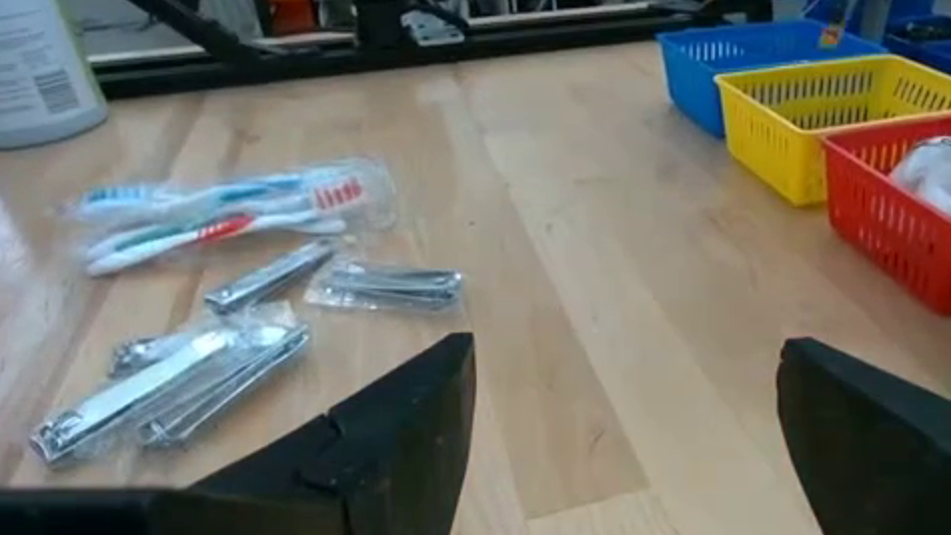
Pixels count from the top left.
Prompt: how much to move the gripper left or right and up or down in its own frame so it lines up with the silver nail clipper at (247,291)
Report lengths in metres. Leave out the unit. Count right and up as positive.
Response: -0.170, -0.080

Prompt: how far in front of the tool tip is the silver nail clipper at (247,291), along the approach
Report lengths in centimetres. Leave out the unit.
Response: 20.3

